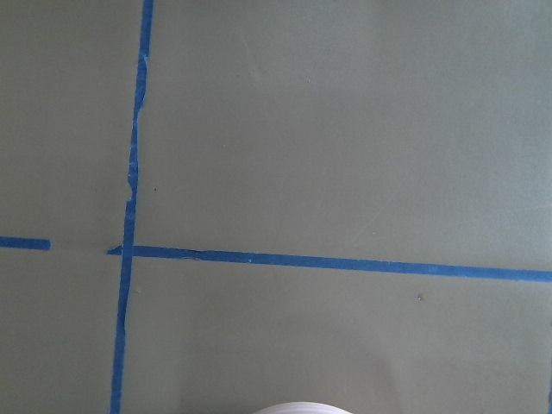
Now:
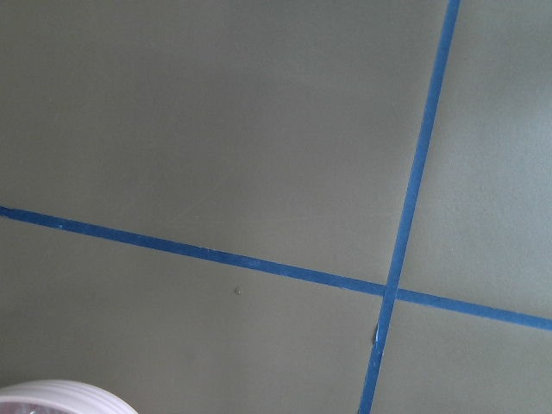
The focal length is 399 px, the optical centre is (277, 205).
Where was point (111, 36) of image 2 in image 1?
[271, 80]
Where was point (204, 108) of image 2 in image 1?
[366, 132]
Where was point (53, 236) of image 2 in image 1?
[244, 271]
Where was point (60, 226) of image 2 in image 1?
[249, 260]
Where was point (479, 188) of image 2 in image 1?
out of view
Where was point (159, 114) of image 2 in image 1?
[325, 144]
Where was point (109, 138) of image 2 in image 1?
[282, 173]
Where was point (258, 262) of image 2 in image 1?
[436, 267]
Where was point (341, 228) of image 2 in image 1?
[508, 225]
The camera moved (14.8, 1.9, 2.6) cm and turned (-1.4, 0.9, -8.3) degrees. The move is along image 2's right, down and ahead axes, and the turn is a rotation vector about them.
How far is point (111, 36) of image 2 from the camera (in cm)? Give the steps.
In image 1: (271, 80)
Lens distortion: small
With the camera's turn undone = (271, 80) rotated by (1.4, -0.9, 8.3) degrees = (284, 69)
Shift in x = 284 - 111 = 173 px
Pixels from centre = 284 - 277 = 7 px
Depth = (focal length * move right - pixels from centre * move ahead) / shift = (399 * 14.8 - 7 * 2.6) / 173 = (5905.2 - 18.2) / 173 = 5887 / 173 = 34.0 cm
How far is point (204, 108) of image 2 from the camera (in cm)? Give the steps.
In image 1: (366, 132)
Lens distortion: small
With the camera's turn undone = (366, 132) rotated by (1.4, -0.9, 8.3) degrees = (370, 135)
Shift in x = 370 - 204 = 166 px
Pixels from centre = 370 - 277 = 93 px
Depth = (focal length * move right - pixels from centre * move ahead) / shift = (399 * 14.8 - 93 * 2.6) / 166 = (5905.2 - 241.8) / 166 = 5663.4 / 166 = 34.1 cm
